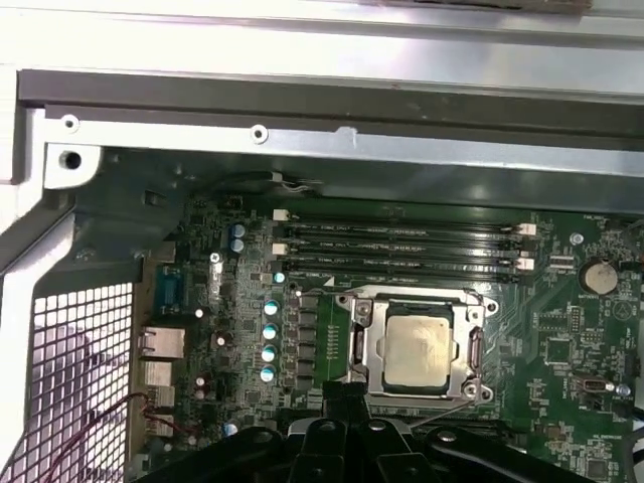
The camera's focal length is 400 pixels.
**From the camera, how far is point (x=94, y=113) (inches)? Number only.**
4.1

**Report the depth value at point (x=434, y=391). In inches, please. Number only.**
9.7

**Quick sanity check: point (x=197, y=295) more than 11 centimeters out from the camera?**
yes

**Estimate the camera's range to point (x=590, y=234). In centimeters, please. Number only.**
25.1

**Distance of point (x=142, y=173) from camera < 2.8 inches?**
no

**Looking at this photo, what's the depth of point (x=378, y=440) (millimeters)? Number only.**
106

